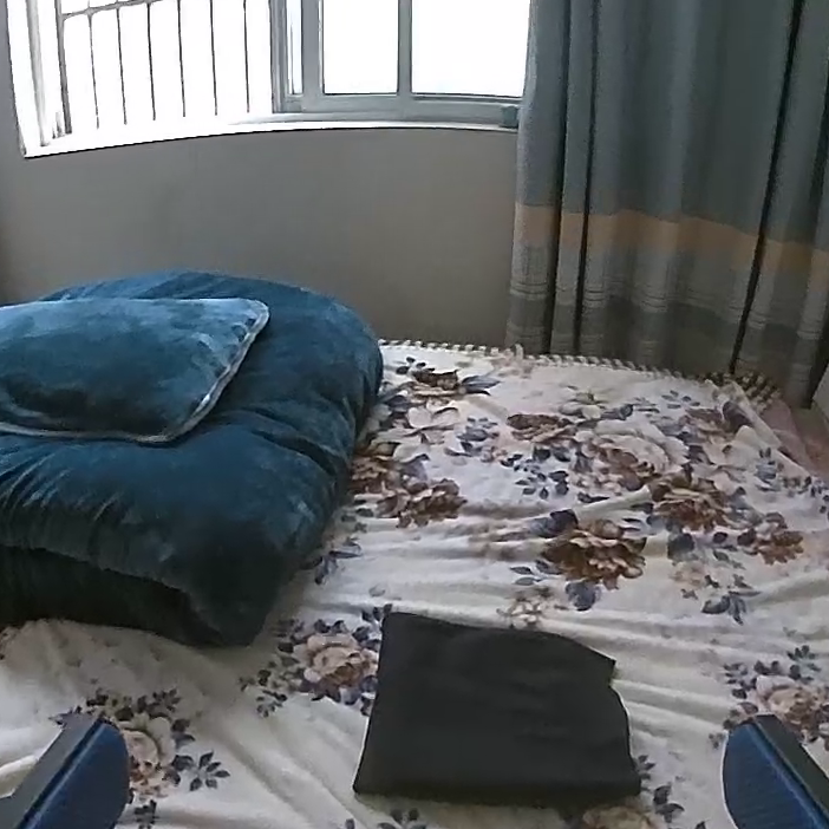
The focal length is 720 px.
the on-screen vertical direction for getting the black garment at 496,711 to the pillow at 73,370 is up
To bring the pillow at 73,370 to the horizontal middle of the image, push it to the right.
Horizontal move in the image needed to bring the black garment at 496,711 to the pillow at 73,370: left.
